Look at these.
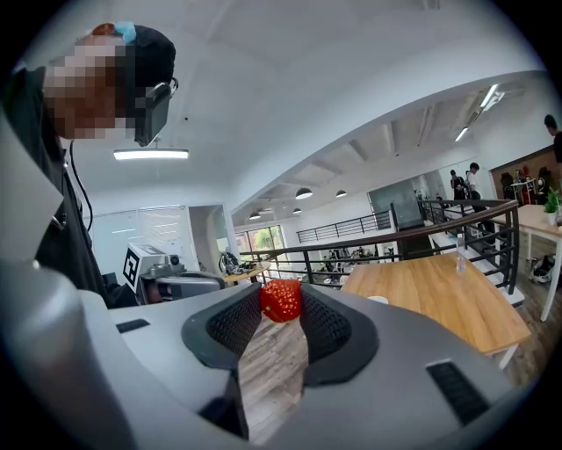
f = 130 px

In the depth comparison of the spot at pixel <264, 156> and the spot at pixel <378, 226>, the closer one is the spot at pixel <264, 156>.
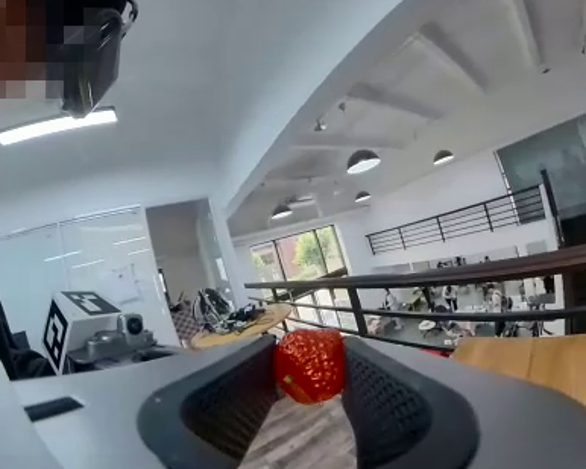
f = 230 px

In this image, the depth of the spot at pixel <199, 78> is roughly 2.18 metres.
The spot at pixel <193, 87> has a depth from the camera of 2.28 metres.
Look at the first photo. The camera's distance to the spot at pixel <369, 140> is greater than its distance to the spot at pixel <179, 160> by 1.02 metres.
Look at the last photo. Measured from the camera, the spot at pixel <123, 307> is 2.21 metres away.
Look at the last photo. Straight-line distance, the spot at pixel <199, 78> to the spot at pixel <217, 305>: 2.37 metres.
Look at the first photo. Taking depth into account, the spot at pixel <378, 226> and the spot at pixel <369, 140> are 3.40 metres apart.
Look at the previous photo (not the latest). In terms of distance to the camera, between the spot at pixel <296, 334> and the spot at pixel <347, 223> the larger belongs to the spot at pixel <347, 223>.
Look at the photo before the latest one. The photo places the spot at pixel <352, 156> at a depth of 4.20 metres.
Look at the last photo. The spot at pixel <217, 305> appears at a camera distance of 1.88 metres.
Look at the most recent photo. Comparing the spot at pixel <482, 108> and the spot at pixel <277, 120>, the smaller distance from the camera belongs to the spot at pixel <277, 120>.
